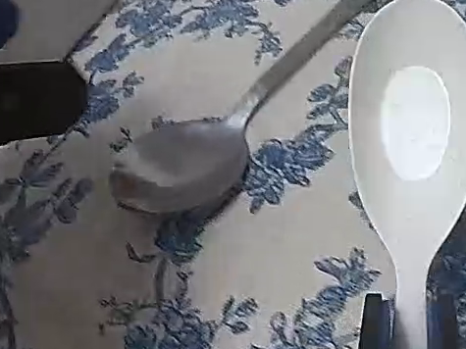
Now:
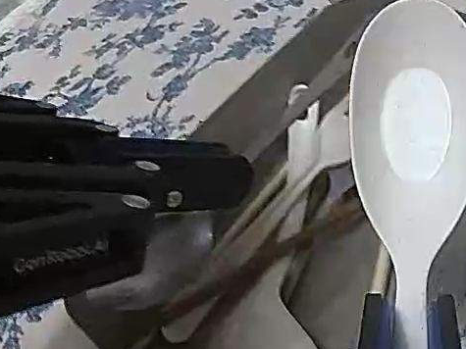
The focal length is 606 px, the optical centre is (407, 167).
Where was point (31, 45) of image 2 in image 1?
out of view
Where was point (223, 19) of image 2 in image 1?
out of view
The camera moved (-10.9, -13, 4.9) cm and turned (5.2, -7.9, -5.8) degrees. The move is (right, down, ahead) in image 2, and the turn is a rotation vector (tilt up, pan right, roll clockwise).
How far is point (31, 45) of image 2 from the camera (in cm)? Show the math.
Same point in image 1: out of view, so can't triangulate
Estimated depth ≈ 42.5 cm
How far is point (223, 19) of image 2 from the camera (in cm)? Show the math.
Same point in image 1: out of view, so can't triangulate
Estimated depth ≈ 39.8 cm
